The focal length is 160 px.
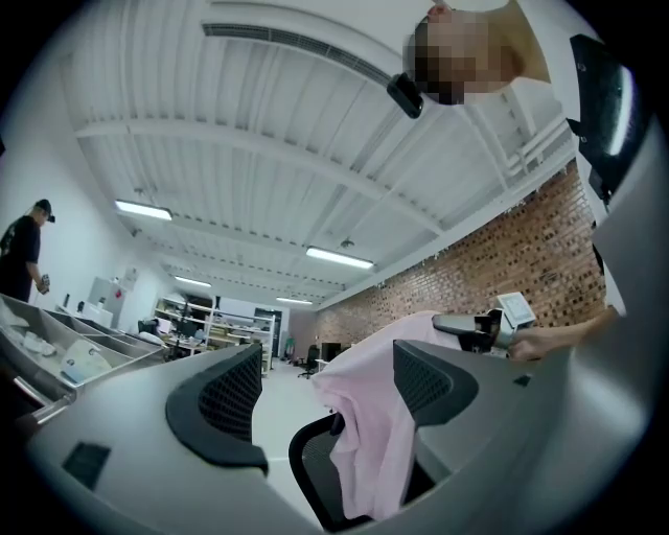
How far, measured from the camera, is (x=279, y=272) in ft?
13.364

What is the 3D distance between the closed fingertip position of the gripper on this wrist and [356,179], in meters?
1.775

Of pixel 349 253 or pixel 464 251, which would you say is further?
pixel 349 253

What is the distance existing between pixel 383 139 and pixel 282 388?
5060 millimetres

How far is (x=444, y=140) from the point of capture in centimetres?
116.2

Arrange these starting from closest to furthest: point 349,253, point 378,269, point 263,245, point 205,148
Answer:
1. point 205,148
2. point 263,245
3. point 349,253
4. point 378,269

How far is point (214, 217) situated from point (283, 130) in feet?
6.093

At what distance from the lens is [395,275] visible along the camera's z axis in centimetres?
298.5

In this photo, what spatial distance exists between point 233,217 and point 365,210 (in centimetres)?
205.3

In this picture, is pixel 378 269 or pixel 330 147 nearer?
pixel 330 147

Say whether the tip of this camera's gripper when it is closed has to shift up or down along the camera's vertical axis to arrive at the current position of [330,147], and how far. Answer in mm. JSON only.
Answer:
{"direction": "up", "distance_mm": 1235}

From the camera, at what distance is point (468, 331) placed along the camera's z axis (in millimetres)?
193

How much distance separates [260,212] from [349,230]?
1419mm

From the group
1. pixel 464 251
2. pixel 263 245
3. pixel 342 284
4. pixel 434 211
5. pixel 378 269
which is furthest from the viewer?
pixel 342 284

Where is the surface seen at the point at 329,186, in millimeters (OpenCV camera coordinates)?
(-31, -957, 1804)

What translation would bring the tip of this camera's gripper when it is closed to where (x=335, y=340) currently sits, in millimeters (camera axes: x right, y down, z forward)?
(71, 2183, 4289)

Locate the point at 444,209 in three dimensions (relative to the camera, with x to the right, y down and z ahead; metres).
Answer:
(1.696, -0.837, 2.014)

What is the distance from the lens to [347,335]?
3918mm

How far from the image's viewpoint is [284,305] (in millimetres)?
5140

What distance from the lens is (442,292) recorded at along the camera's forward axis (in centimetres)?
201.8

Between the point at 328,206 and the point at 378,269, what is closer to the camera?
the point at 328,206

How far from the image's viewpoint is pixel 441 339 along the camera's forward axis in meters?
0.216

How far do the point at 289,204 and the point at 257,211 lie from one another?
1.717ft

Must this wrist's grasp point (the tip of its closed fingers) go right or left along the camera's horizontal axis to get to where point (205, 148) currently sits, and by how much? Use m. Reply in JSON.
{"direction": "left", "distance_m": 1.403}

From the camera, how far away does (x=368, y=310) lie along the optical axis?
345.7 centimetres

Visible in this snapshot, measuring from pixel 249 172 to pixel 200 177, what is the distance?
0.721 meters

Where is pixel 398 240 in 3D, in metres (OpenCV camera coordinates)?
(1.229, -0.445, 2.771)
